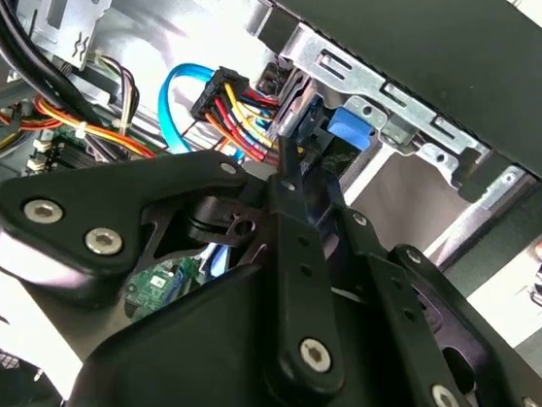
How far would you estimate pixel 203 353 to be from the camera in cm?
6.5

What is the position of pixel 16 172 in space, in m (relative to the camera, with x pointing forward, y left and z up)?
(0.342, 0.228, 0.028)

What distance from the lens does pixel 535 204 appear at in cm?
14.1

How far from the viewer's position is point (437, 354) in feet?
0.255

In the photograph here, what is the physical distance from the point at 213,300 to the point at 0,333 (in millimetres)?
44

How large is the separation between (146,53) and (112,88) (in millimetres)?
39

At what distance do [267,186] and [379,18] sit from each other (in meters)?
0.061

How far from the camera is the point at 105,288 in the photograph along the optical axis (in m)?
0.069

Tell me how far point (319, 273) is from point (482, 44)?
0.291 ft

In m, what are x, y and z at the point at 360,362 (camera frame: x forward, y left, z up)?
(0.077, -0.018, -0.032)

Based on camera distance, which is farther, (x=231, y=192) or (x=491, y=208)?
(x=491, y=208)

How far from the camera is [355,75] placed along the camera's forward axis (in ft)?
0.413

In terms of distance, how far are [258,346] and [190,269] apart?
0.303 m

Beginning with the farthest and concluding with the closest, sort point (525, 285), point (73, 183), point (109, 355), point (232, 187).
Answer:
point (525, 285) → point (232, 187) → point (73, 183) → point (109, 355)

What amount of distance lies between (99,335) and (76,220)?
21 mm

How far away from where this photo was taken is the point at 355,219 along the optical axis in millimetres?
123

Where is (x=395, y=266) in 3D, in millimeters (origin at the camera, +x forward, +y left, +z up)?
(101, -33, -17)

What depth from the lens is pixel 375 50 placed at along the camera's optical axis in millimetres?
117

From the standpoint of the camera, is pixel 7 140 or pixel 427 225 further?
pixel 7 140

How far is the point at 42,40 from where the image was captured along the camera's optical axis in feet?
0.759

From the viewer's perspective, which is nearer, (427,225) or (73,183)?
(73,183)

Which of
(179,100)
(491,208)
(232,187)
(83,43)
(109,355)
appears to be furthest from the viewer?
(179,100)

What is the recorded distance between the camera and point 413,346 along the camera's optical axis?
0.250 feet
